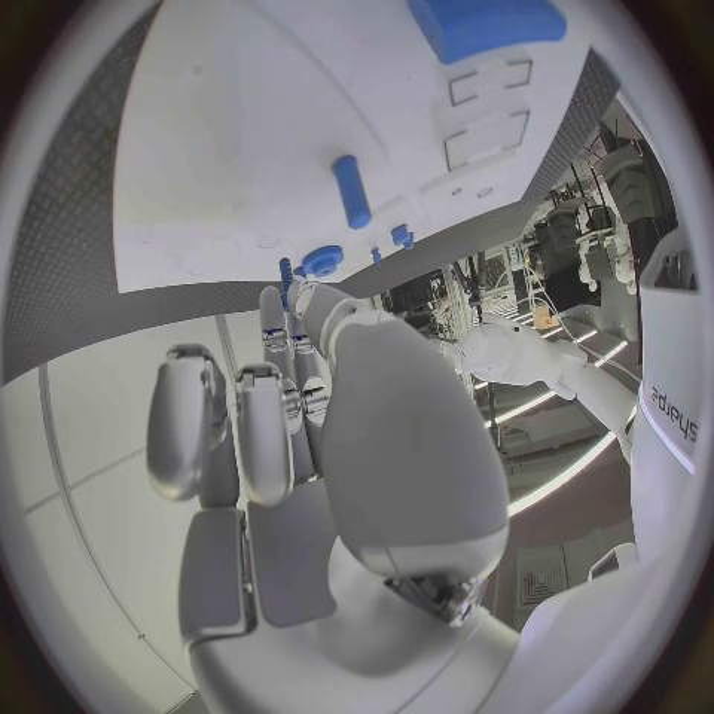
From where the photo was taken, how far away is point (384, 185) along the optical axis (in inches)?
6.03

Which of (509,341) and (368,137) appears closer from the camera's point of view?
(368,137)

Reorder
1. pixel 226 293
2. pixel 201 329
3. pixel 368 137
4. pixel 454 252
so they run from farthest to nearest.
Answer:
pixel 201 329, pixel 454 252, pixel 226 293, pixel 368 137

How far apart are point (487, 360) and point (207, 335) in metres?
1.11

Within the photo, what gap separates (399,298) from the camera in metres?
1.75

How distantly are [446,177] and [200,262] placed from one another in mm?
256

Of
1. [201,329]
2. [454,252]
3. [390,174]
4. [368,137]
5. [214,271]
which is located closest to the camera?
[368,137]

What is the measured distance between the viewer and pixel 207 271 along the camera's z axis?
0.601 ft

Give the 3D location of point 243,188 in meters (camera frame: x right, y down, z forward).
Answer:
(-0.068, -0.085, 0.099)

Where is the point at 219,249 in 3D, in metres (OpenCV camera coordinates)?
(-0.125, -0.082, 0.157)

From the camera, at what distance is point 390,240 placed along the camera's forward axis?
0.921 feet

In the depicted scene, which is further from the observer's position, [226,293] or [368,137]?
[226,293]

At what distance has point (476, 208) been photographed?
235mm

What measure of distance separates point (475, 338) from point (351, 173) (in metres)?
0.32

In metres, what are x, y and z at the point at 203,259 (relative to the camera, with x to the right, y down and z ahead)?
(-0.147, -0.077, 0.159)

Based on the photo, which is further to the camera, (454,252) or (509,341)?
(454,252)

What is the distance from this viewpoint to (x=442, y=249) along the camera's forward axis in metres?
0.42

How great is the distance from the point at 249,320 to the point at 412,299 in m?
1.29

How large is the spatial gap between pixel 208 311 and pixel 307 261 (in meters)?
0.20

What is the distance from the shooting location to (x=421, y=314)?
1684 millimetres

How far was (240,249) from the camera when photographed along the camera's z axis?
0.571ft

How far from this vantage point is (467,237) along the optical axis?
373 mm

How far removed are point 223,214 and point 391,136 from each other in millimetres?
125
